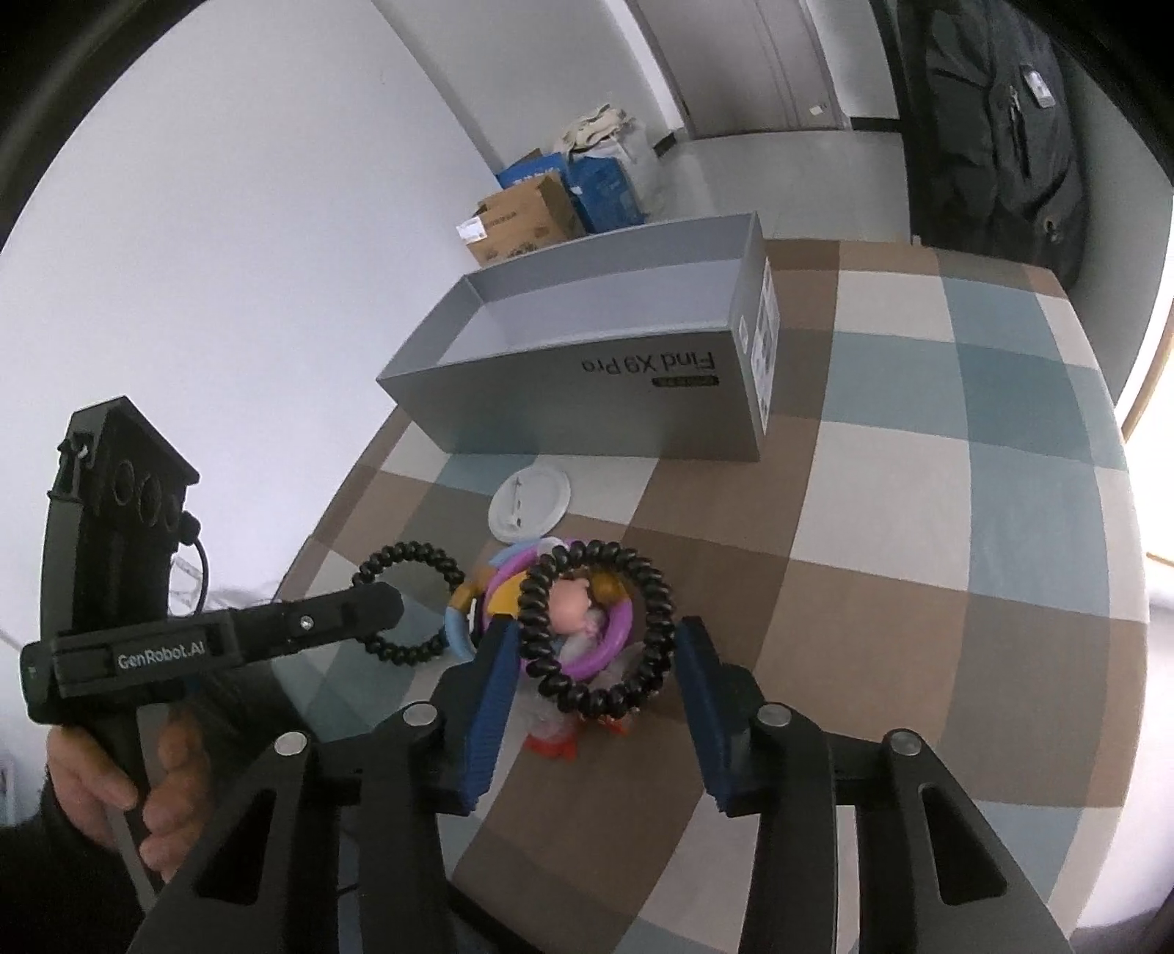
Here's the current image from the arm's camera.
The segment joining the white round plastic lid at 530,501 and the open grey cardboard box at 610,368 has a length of 7.7 cm.
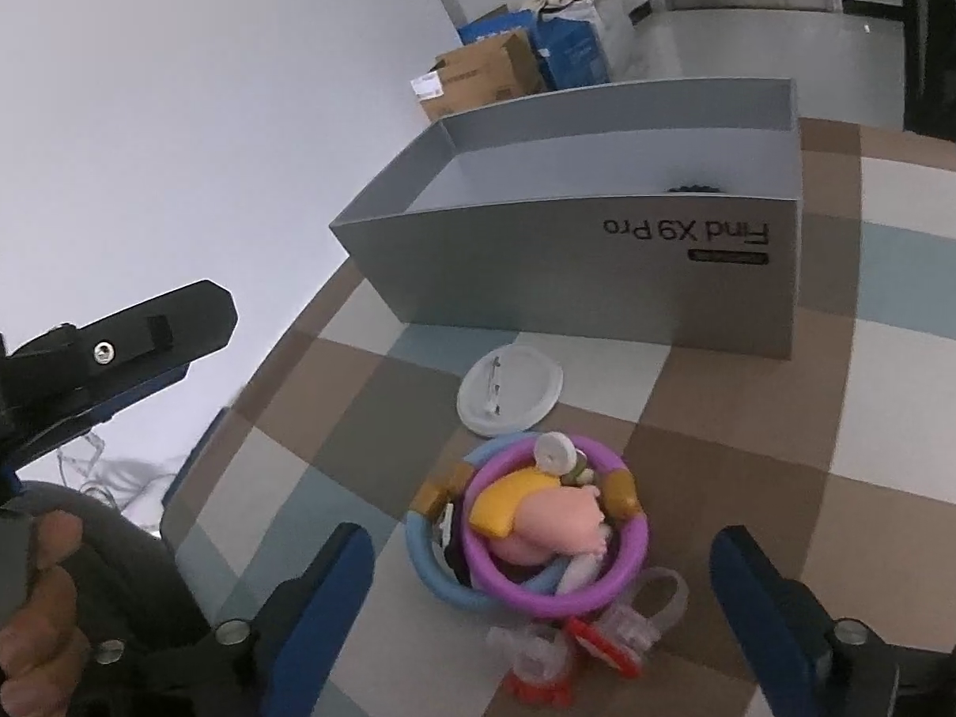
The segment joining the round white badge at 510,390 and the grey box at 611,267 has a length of 6.0 cm.
